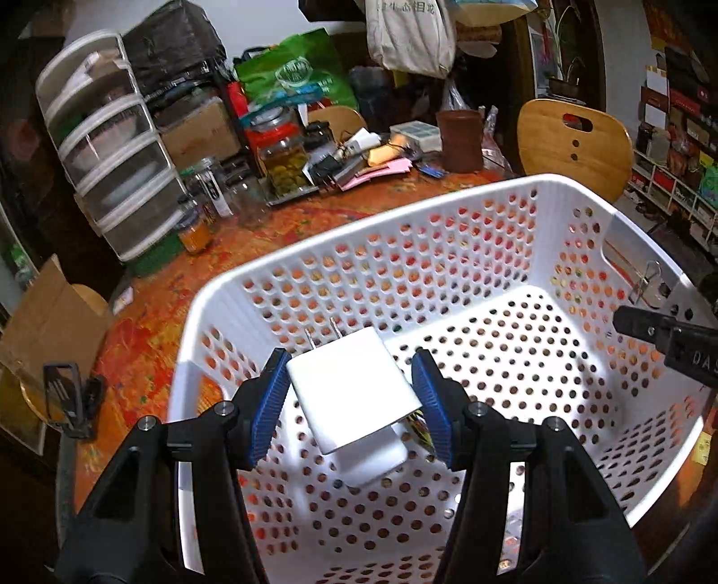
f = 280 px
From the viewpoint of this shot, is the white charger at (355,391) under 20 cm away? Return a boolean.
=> true
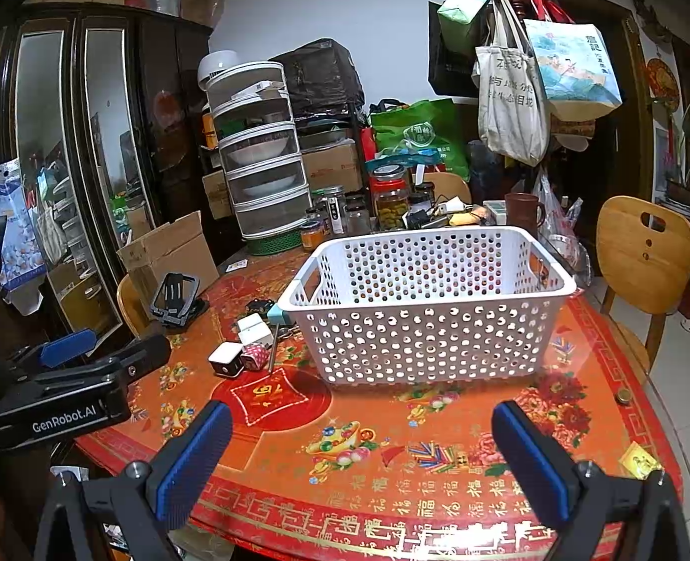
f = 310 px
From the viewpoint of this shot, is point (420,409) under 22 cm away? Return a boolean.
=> false
